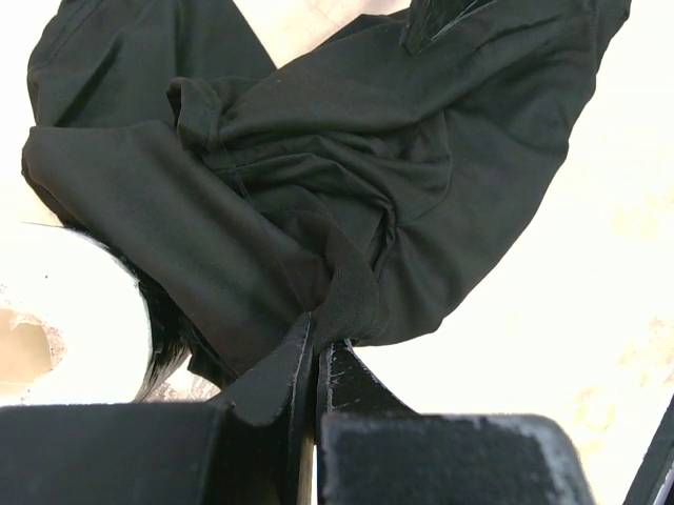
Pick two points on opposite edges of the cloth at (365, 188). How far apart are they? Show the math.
True size ≈ 32.9 cm
Edge pixels: (33, 188), (547, 188)
Size in the image = 547 − 33 = 514 px
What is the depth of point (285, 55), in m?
0.284
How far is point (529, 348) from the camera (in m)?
0.305
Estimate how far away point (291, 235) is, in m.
0.195
